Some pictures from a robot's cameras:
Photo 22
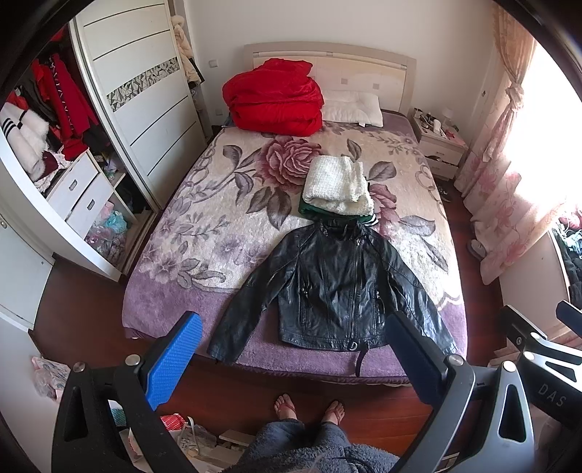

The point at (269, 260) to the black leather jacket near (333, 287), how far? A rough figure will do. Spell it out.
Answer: fifteen centimetres
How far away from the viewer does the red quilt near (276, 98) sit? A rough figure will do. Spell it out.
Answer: sixty-five centimetres
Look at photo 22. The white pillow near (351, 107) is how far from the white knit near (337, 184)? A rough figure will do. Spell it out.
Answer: fifty-five centimetres
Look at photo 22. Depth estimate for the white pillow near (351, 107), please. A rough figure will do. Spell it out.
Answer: seventy-nine centimetres
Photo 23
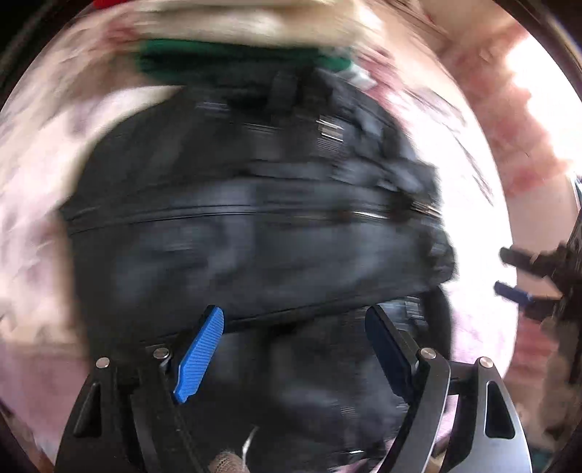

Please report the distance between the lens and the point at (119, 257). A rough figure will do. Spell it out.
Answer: fifteen centimetres
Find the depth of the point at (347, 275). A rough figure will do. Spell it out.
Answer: eighteen centimetres
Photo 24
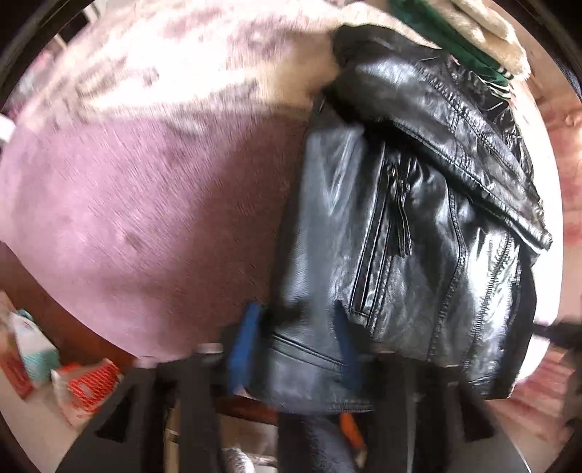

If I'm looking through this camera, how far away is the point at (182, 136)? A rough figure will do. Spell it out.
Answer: nineteen centimetres
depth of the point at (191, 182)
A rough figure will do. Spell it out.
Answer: nineteen centimetres
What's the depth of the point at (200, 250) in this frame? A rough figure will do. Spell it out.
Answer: twenty centimetres
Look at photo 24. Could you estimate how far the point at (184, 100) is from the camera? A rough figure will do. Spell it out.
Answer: eighteen centimetres
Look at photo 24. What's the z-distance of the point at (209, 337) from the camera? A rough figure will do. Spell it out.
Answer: twenty centimetres
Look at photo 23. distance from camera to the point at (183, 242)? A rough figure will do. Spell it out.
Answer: sixteen centimetres
